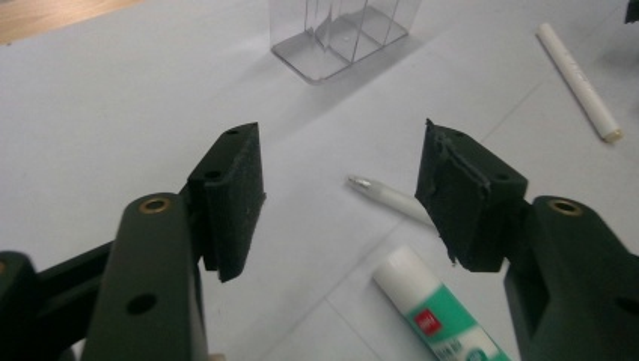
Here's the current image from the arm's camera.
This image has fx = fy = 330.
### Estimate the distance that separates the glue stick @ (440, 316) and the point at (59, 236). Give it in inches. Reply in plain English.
I get 7.7 inches.

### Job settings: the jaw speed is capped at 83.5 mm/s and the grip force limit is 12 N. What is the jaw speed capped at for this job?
83.5 mm/s

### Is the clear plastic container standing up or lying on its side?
Standing up

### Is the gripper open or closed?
The gripper is open.

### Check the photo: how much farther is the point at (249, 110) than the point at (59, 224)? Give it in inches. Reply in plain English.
The gap is 2.3 inches.

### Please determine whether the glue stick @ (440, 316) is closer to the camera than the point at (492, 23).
yes

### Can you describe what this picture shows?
A black two-jaw gripper is over a white surface with a white and green tube, a white pen, another white stick-shaped item and a clear plastic container.

